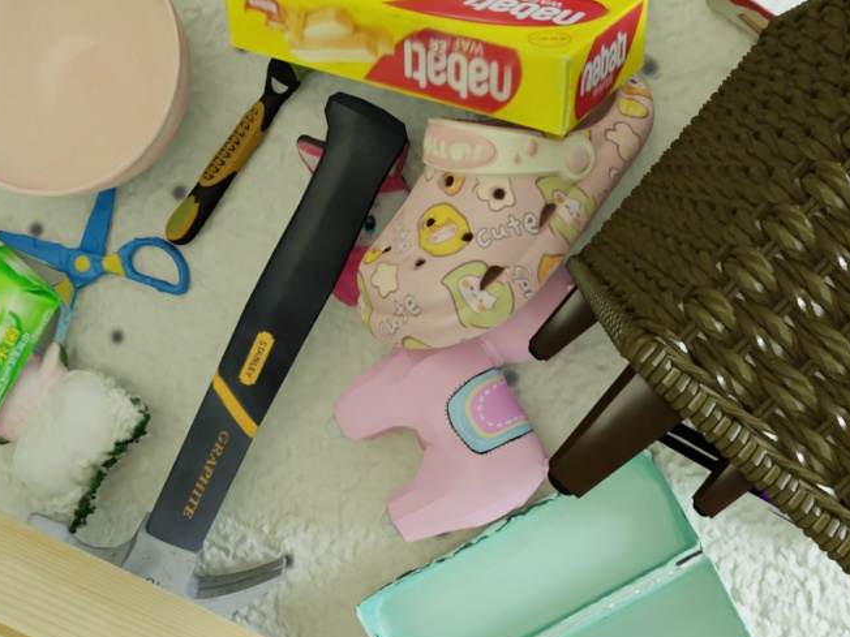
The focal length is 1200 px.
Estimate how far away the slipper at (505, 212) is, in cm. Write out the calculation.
Edge pixels: (633, 77), (443, 347)
Actual size parallel to the image plane ≈ 16.5 cm
Size in pixels = √((633 - 443)² + (347 - 77)²) = 330 px
Distance = focal length × actual size / size in pixels = 1200 × 16.5 / 330 = 60.0 cm
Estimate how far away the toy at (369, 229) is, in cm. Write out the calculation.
Edge pixels: (304, 135), (352, 307)
Actual size parallel to the image plane ≈ 9.8 cm
Size in pixels = √((352 - 304)² + (307 - 135)²) = 179 px
Distance = focal length × actual size / size in pixels = 1200 × 9.8 / 179 = 65.7 cm
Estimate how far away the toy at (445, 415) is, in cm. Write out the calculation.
Edge pixels: (333, 407), (571, 290)
Actual size parallel to the image plane ≈ 14.1 cm
Size in pixels = √((571 - 333)² + (407 - 290)²) = 265 px
Distance = focal length × actual size / size in pixels = 1200 × 14.1 / 265 = 63.8 cm
